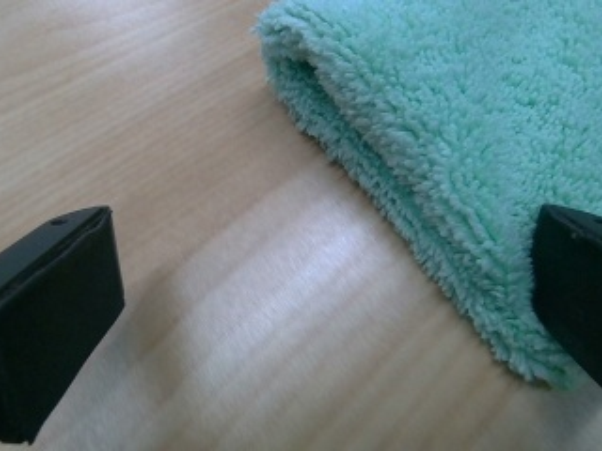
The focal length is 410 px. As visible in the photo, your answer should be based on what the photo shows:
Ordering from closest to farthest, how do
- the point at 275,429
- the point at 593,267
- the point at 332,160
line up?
the point at 593,267
the point at 275,429
the point at 332,160

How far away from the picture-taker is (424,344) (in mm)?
97

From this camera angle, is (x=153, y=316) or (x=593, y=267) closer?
(x=593, y=267)

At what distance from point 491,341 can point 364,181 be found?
0.162ft

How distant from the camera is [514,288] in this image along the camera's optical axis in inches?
3.35

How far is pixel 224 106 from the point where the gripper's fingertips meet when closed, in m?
0.058

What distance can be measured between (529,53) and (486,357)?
0.083 meters

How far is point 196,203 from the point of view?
115 mm

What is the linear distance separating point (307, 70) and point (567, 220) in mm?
73

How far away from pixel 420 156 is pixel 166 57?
96 mm

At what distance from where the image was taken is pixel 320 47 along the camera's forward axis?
9.8 centimetres

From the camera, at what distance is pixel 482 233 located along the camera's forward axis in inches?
3.41

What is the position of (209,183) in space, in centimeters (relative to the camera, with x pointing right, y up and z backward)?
(-2.6, 1.2, -11.7)

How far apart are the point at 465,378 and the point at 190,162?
93 mm

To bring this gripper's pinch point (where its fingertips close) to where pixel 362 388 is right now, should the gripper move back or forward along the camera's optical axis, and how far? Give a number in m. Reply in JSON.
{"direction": "back", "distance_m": 0.020}

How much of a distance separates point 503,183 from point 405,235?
2.5 cm

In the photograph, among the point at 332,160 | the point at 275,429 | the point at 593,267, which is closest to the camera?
the point at 593,267

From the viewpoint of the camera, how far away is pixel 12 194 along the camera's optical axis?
11.8 cm

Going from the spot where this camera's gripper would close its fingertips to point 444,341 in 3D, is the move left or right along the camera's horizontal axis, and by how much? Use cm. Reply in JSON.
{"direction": "right", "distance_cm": 2.6}

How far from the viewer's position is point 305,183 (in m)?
0.116

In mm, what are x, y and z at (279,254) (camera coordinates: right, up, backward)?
(-6, -8, -108)

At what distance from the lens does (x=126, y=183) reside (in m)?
0.118

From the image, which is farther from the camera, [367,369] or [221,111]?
[221,111]

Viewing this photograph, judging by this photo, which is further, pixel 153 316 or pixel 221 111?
pixel 221 111

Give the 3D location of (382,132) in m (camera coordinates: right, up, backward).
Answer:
(0.019, 0.022, -0.096)

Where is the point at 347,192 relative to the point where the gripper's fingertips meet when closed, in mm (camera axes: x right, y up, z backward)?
(5, 17, -1)

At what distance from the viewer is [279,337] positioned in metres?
0.099
